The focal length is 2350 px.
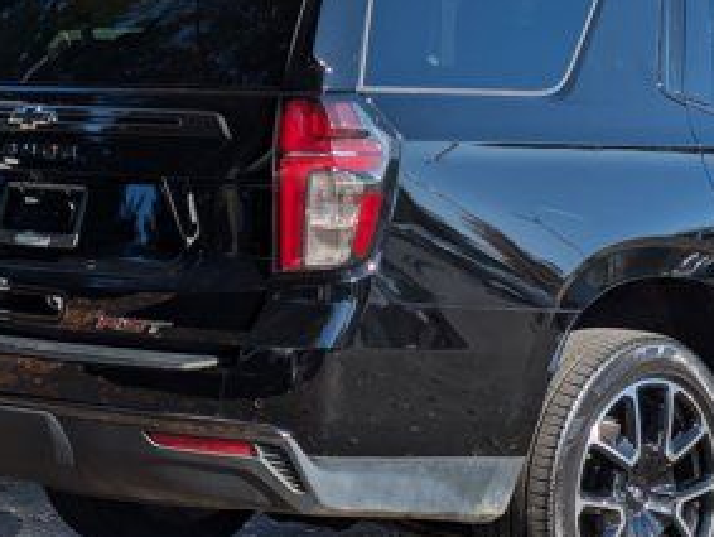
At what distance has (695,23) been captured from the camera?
635cm

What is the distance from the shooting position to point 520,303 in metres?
5.66

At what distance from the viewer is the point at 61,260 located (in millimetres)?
5742

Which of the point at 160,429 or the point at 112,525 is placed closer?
the point at 160,429

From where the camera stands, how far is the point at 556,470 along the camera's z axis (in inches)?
227

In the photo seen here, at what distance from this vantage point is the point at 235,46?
221 inches

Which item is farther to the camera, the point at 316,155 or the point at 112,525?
the point at 112,525

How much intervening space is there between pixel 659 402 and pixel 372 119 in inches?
48.6

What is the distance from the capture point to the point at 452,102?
18.5 ft

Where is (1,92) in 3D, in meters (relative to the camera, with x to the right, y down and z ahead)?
(-0.89, -0.44, 5.99)

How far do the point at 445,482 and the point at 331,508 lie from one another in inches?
12.1

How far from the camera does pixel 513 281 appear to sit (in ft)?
18.5

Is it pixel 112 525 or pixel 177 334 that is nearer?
pixel 177 334

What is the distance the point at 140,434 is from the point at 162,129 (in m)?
0.72

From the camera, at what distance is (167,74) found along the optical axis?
5712mm

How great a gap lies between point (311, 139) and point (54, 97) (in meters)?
0.80

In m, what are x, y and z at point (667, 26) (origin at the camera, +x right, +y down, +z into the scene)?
(0.83, -0.65, 6.27)

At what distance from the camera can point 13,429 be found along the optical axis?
5.69 meters

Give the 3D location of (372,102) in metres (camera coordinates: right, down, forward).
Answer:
(0.04, -0.39, 5.46)

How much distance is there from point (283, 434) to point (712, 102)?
1690mm

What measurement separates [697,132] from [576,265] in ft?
2.21
